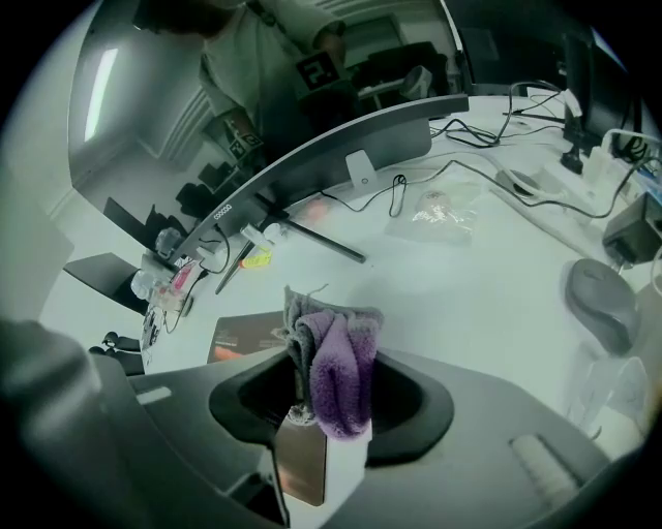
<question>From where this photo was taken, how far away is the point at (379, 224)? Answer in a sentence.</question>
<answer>It's roughly 0.185 meters from the lens.</answer>
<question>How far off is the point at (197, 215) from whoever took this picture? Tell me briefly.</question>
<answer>Roughly 0.193 meters.</answer>
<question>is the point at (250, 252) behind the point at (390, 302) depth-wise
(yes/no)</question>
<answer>Yes.</answer>
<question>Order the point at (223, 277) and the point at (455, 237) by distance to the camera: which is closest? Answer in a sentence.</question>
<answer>The nearer one is the point at (455, 237).</answer>
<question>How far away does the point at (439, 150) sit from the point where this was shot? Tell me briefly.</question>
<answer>0.200 meters, roughly.</answer>
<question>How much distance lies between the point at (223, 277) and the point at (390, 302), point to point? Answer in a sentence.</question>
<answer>It's about 0.332 meters.</answer>
